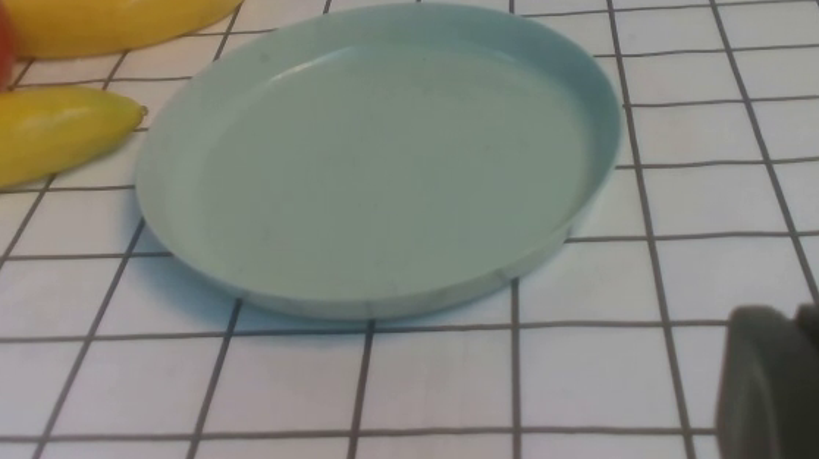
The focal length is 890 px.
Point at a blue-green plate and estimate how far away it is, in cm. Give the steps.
Position in the image: (377, 153)
Edges: (137, 191), (621, 134)
Size in pixels = √((621 − 137)² + (191 − 134)²) = 487 px
Physical size ≈ 18.8 cm
Distance from the camera = focal length × physical size ÷ size in pixels = 890 × 18.8 ÷ 487 = 34.4 cm
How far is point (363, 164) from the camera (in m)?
0.37
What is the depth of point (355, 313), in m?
0.29
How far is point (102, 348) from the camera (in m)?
0.31
